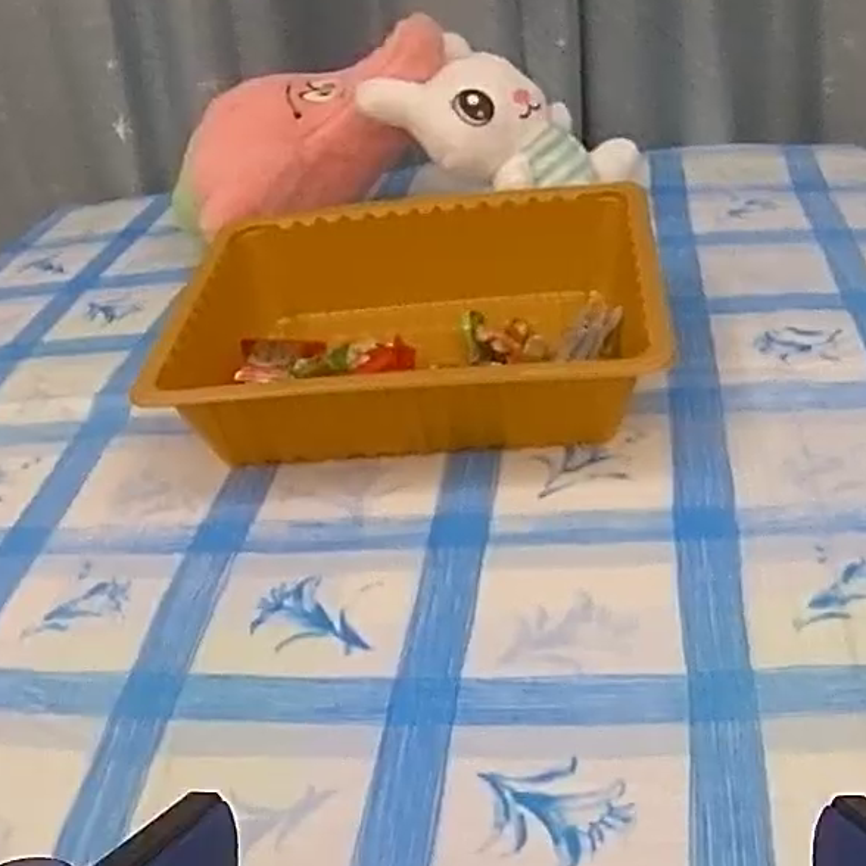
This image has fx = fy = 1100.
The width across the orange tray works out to 267mm.
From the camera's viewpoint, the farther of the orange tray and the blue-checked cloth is the orange tray.
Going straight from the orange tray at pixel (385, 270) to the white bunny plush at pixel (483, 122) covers 126mm.
